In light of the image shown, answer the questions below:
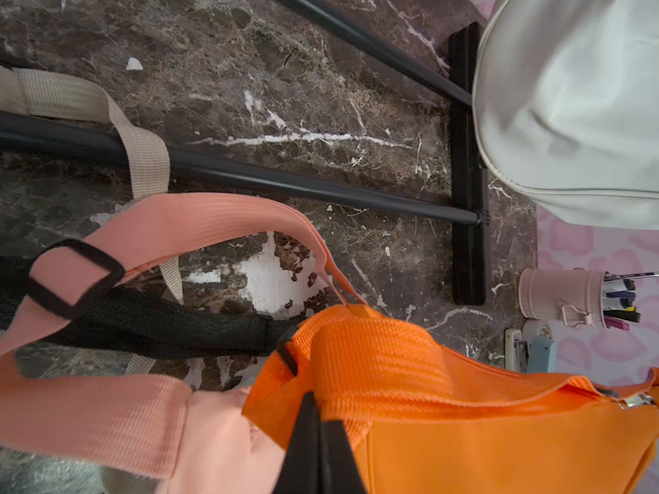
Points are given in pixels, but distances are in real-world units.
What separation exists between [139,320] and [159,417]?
69 mm

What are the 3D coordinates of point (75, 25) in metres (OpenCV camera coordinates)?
(-0.164, -0.134, 0.175)

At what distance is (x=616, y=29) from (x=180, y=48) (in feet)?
0.957

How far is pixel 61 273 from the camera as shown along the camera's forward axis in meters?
0.125

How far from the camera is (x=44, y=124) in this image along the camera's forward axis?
142 millimetres

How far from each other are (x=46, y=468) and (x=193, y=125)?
8.90 inches

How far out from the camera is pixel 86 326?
166 millimetres

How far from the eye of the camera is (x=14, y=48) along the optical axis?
0.521 feet

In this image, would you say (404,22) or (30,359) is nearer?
(30,359)

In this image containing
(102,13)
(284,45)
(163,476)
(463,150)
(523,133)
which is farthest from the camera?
(463,150)

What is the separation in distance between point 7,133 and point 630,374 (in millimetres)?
884

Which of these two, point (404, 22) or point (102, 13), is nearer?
point (102, 13)

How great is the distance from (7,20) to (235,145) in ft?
0.463

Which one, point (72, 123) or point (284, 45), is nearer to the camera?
point (72, 123)

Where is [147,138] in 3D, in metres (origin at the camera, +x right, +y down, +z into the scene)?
(-0.108, -0.060, 0.163)

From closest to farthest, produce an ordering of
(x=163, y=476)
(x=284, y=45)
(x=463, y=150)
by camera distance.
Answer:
1. (x=163, y=476)
2. (x=284, y=45)
3. (x=463, y=150)

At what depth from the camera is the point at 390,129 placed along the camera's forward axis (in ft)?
1.158

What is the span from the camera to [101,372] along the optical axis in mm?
178

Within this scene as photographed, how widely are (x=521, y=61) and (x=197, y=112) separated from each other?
24.4 cm

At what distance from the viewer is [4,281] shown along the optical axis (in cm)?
14.8

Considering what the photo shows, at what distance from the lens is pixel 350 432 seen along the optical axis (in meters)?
0.083

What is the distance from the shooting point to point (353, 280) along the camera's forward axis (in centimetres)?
30.9

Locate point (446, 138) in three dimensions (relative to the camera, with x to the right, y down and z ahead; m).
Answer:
(0.173, -0.151, 0.428)
